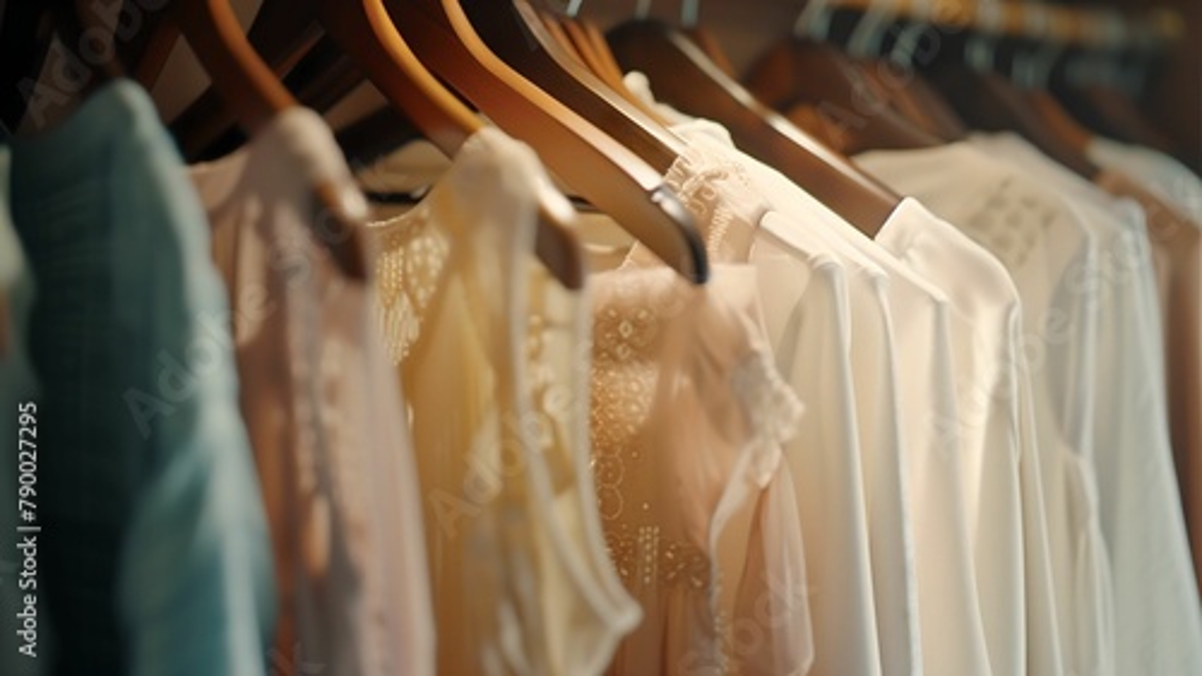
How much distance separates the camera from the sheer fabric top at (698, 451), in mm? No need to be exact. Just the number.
1014

